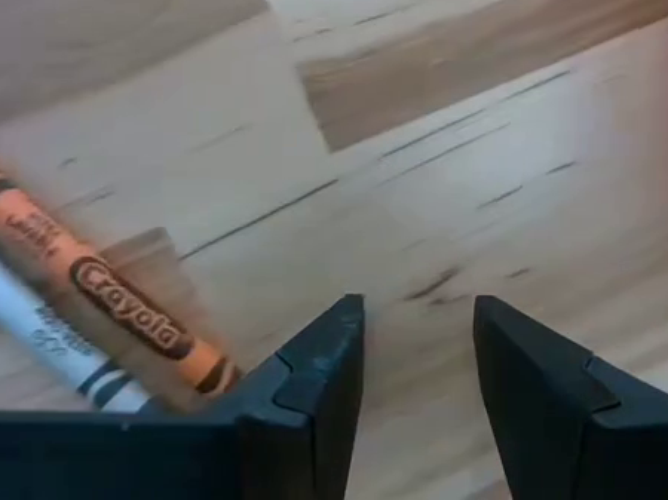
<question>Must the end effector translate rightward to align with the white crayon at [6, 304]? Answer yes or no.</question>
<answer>No.</answer>
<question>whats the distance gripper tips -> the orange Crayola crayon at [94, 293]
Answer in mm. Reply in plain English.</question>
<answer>Distance from the claw tips to the orange Crayola crayon at [94, 293] is estimated at 71 mm.</answer>
